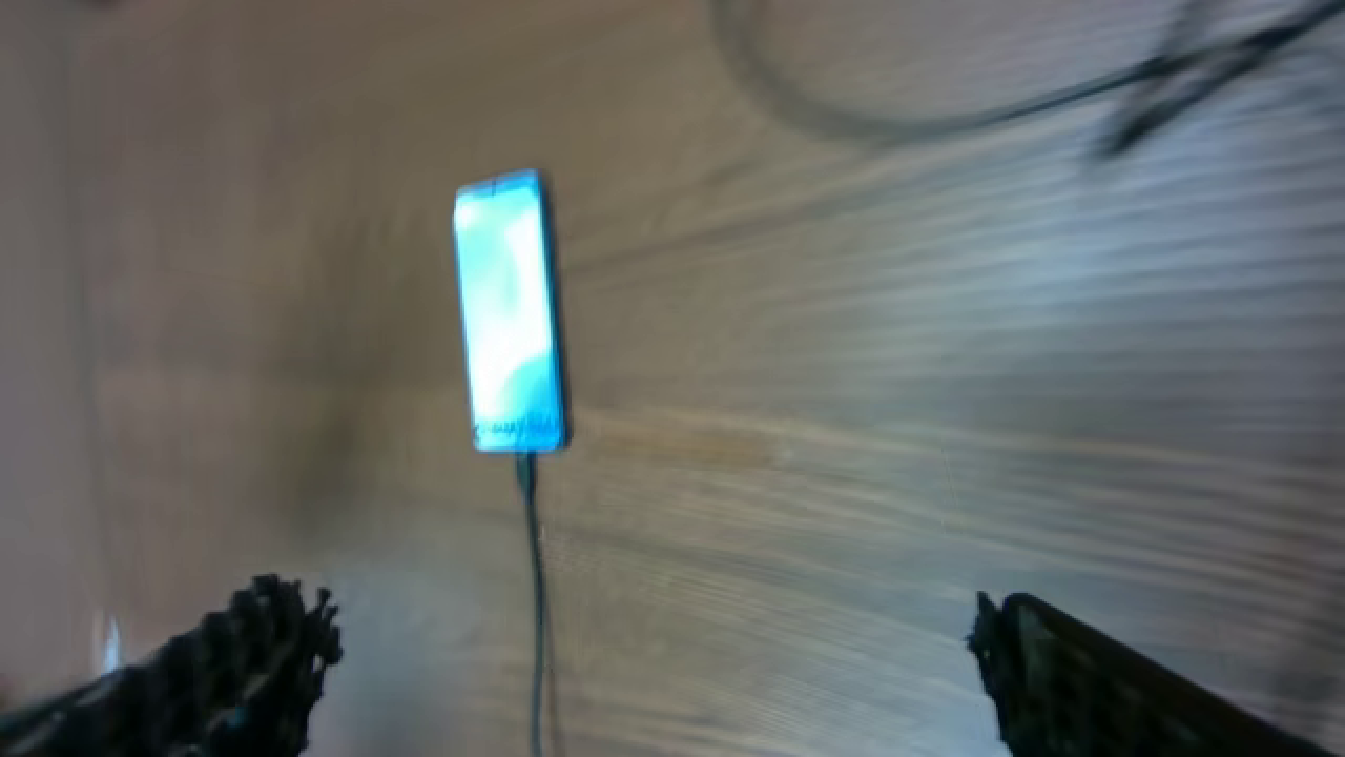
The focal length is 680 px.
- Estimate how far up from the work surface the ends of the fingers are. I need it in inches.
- About 8.8 inches
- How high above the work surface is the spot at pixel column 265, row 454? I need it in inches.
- About 0.0 inches
